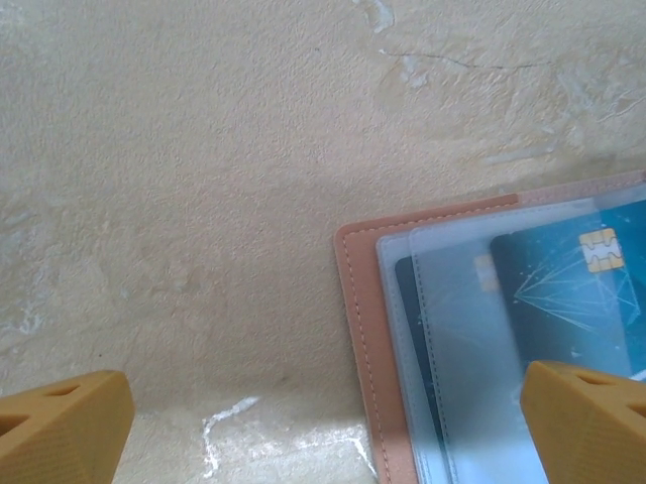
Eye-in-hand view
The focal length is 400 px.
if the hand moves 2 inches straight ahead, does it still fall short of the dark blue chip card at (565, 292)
No
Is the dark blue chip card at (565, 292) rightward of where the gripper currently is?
Yes
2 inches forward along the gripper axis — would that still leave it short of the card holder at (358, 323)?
No
